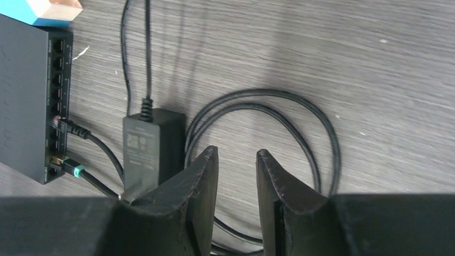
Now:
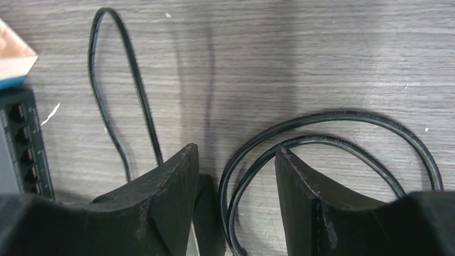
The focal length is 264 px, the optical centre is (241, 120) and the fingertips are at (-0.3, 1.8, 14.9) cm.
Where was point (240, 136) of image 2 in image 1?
[208, 96]
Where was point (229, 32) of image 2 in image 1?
[213, 18]
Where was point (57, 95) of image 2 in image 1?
[89, 40]
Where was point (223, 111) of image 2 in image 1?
[199, 74]
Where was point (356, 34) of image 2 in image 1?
[297, 36]
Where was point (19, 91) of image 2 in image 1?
[63, 31]
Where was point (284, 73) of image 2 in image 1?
[245, 54]
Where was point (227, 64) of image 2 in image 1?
[208, 40]
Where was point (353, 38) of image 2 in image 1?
[295, 38]
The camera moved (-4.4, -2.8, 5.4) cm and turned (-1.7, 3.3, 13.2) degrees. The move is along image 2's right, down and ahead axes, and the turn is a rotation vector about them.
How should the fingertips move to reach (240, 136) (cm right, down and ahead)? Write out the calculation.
Same point in image 1: (208, 96)
Lens distortion: small
Corrected for the turn = (208, 96) rotated by (1.7, -3.3, -13.2) degrees = (187, 98)
Disparity in x = 187 - 240 = -53 px
Pixels from centre = 187 - 241 = -54 px
Depth = (focal length × move right - pixels from centre × move ahead) / disparity = (264 × (-4.4) - (-54) × 5.4) / (-53) = (-1161.6 - (-291.6)) / (-53) = -870 / (-53) = 16.4 cm
Right of the camera = (x - centre x) × depth / focal length = (240 - 241) × 16.4 / 264 = -0.1 cm
Down from the camera = (y - centre y) × depth / focal length = (136 - 120) × 16.4 / 264 = 1.0 cm
Offset = (right, down, depth) - fingertips = (-0.1, 1.0, 16.4) - (-0.3, 1.8, 14.9) = (0.2, -0.8, 1.5) cm
Between the fingers? no
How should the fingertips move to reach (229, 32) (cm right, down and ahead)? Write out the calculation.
Same point in image 1: (213, 18)
Lens distortion: small
Corrected for the turn = (213, 18) rotated by (1.7, -3.3, -13.2) degrees = (173, 19)
Disparity in x = 173 - 229 = -56 px
Pixels from centre = 173 - 241 = -68 px
Depth = (focal length × move right - pixels from centre × move ahead) / disparity = (264 × (-4.4) - (-68) × 5.4) / (-56) = (-1161.6 - (-367.2)) / (-56) = -794.4 / (-56) = 14.2 cm
Right of the camera = (x - centre x) × depth / focal length = (229 - 241) × 14.2 / 264 = -0.6 cm
Down from the camera = (y - centre y) × depth / focal length = (32 - 120) × 14.2 / 264 = -4.7 cm
Offset = (right, down, depth) - fingertips = (-0.6, -4.7, 14.2) - (-0.3, 1.8, 14.9) = (-0.3, -6.5, -0.7) cm
Between the fingers? no
